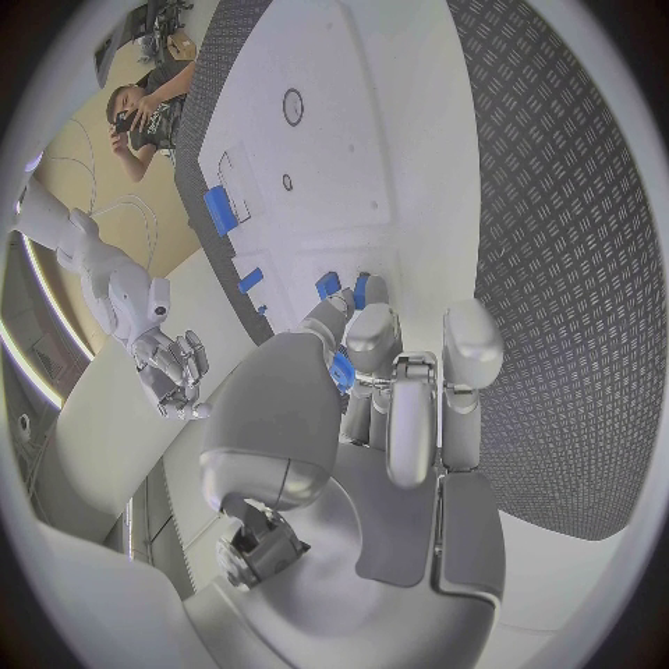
(1) Estimate the distance between the camera and the surface at (301, 289). Tell me briefly.
Solution: Looks like 21.8 centimetres.
(2) What is the depth value of the surface at (410, 170)? Answer in a sentence.
Solution: I'd estimate 8.4 centimetres.
(3) Estimate the camera's range to the surface at (219, 342). Answer in a sentence.
Solution: Its depth is about 124.0 centimetres.
(4) For this image, determine the depth of the surface at (205, 397). Tell me briefly.
Solution: Close to 122.6 centimetres.
